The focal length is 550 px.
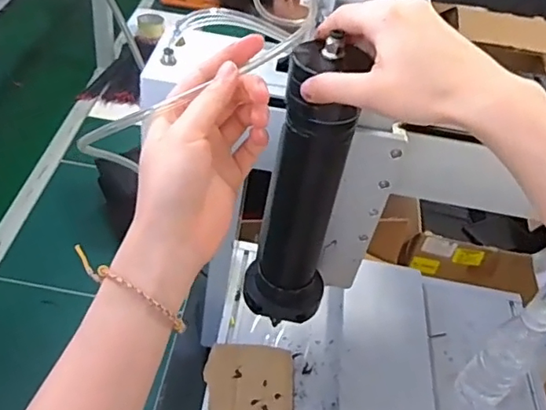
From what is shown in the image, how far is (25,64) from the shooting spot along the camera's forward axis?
72.08 inches

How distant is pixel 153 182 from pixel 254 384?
477mm

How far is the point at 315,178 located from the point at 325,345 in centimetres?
40.5

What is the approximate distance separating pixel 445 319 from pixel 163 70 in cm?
57.3

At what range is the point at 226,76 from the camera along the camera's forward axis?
328 millimetres

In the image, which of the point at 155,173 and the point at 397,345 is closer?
the point at 155,173

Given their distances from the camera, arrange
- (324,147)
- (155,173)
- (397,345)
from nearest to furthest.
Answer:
(155,173) → (324,147) → (397,345)

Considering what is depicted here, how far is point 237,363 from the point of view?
72.7cm

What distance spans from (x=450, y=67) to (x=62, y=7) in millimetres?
2092

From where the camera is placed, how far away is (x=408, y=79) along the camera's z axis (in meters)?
0.346

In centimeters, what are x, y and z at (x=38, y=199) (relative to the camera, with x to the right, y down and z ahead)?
(-52.6, -1.1, 118.6)

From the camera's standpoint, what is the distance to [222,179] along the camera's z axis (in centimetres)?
36.1

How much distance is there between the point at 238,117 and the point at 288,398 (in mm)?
461

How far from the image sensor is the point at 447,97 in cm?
34.0

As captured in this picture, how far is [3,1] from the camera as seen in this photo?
2029mm

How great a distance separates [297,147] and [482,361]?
432mm

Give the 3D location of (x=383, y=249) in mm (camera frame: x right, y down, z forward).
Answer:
(292, 123, 1509)

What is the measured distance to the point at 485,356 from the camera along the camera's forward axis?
70.0 centimetres

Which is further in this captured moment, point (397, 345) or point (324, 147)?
point (397, 345)

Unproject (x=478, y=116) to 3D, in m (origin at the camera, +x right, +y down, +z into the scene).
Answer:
(0.117, -0.050, 0.334)

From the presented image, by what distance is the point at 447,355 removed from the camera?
817 mm

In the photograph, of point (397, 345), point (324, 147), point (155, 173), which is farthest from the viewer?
point (397, 345)
